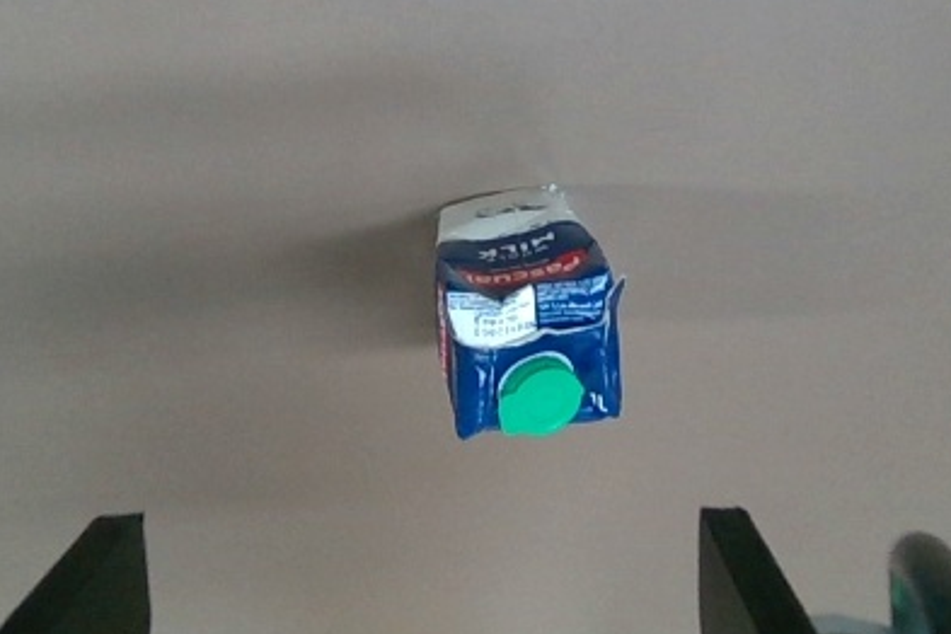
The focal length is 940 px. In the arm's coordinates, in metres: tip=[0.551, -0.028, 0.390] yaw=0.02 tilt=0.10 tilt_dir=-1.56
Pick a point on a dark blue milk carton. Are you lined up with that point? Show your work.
Dark blue milk carton: at (531, 289)
Going straight down, the gripper lands at: (459, 143)
Offset right in the image: about 0.030 m
Offset up in the image: about -0.023 m
Image right, in the arm's axes = (cos(yaw), sin(yaw)) = (cos(0.02), sin(0.02)) = (1.000, 0.020)
Image up, in the arm's axes = (-sin(yaw), cos(yaw)) = (-0.020, 1.000)
Move = offset right * image right + offset up * image up = 0.030 * (1.000, 0.020) + (-0.023) * (-0.020, 1.000) = (0.030, -0.022) m
New position = tip + move = (0.551, -0.028) + (0.030, -0.022) = (0.581, -0.050) m
Length of the move = sqrt(0.030^2 + (-0.022)^2) = 0.037 m
Lined up (within 0.02 m)? 0.037 >= 0.02, so no
